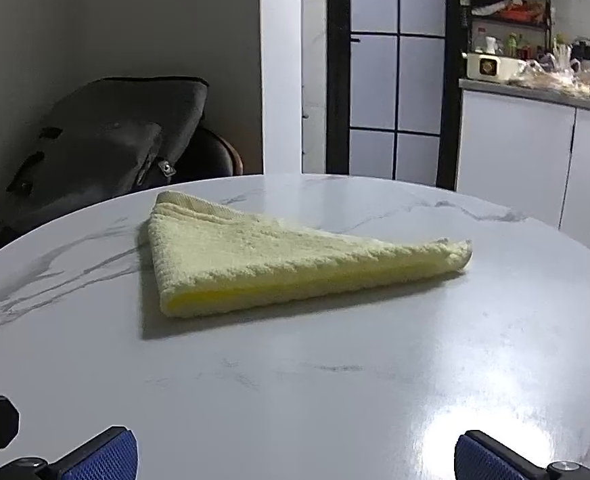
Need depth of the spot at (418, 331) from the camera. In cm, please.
29.0 cm
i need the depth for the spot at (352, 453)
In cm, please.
19.5 cm
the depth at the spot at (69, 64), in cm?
105.7 cm
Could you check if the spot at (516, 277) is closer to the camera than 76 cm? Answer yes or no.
yes
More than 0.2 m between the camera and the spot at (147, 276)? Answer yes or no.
yes
